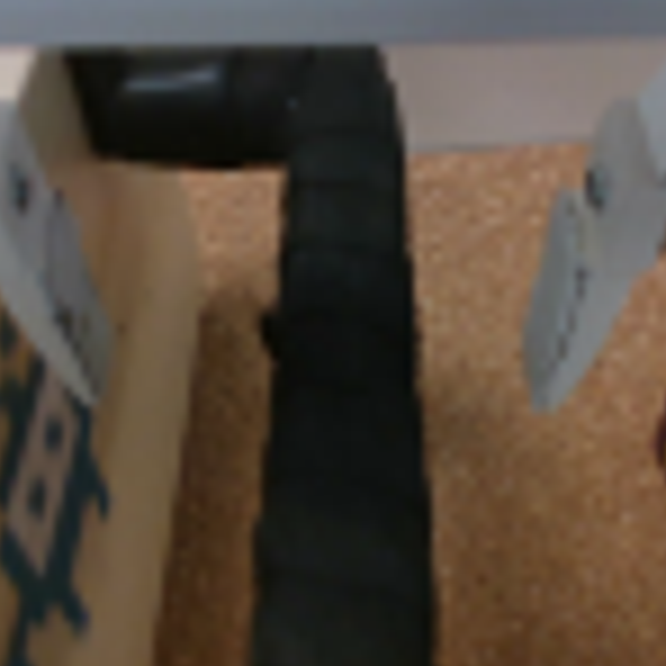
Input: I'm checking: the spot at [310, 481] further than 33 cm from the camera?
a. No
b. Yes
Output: a. No
